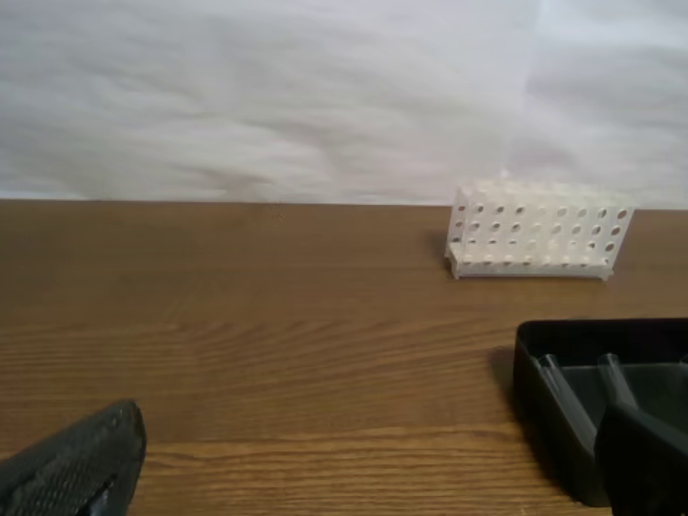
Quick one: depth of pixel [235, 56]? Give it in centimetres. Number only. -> 53.7
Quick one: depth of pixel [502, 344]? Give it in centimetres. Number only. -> 39.2
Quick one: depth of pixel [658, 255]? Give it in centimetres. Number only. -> 55.3
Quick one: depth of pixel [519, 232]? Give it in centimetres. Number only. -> 46.8
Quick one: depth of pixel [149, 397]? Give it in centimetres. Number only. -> 32.6
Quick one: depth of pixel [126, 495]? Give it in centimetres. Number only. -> 9.5
